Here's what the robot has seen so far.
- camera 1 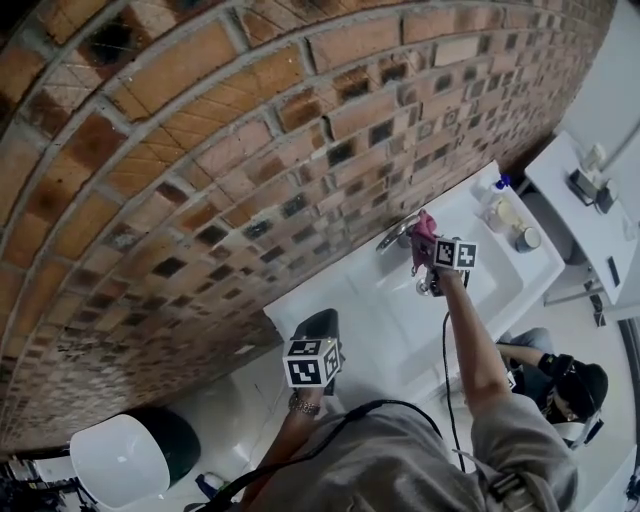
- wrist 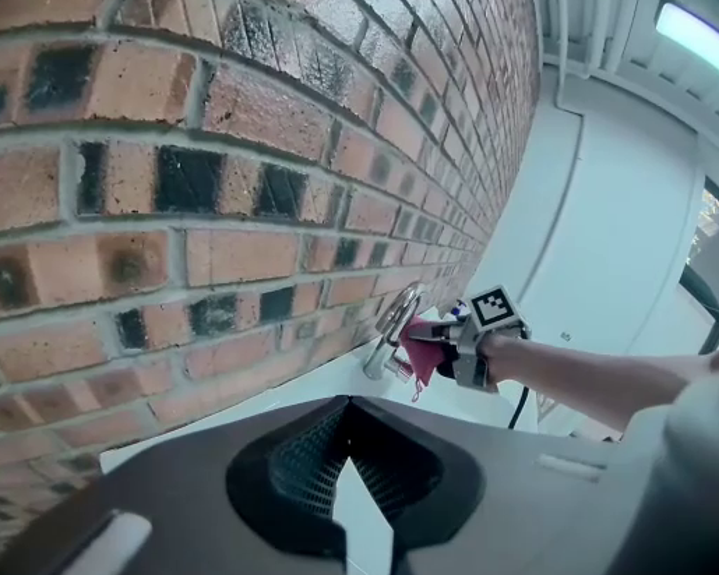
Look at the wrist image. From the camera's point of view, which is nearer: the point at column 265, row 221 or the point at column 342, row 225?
the point at column 265, row 221

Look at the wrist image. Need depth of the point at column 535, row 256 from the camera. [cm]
125.1 cm

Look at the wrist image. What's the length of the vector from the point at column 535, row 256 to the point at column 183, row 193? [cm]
177.4 cm

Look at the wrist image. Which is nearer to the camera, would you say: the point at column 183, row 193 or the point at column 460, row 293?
the point at column 183, row 193

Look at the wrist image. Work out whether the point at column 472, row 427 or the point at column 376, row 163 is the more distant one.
the point at column 376, row 163

